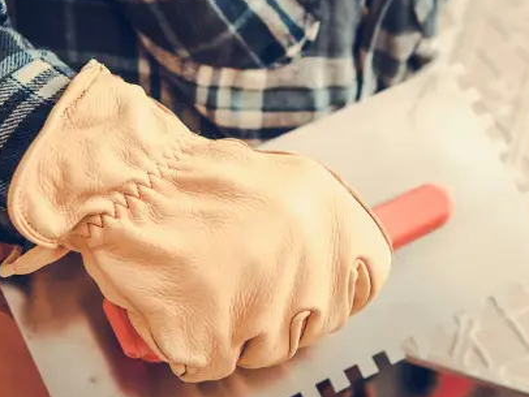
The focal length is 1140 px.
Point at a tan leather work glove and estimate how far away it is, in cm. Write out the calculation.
Location: (196, 229)
Opposite edges: (28, 151), (360, 307)
Size in the image = √((360 − 28)² + (307 − 151)²) = 367 px
True size ≈ 17.9 cm
Depth = focal length × true size / size in the image = 1140 × 17.9 / 367 = 55.6 cm
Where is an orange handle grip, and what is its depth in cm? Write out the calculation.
Location: (391, 216)
Opposite edges: (117, 336), (451, 198)
Size in the image = √((451 − 117)² + (336 − 198)²) = 361 px
True size ≈ 19.3 cm
Depth = focal length × true size / size in the image = 1140 × 19.3 / 361 = 60.9 cm
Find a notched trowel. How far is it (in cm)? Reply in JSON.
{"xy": [412, 301], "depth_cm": 61.1}
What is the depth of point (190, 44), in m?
0.64
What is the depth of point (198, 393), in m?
0.59
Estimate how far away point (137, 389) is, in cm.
58.5
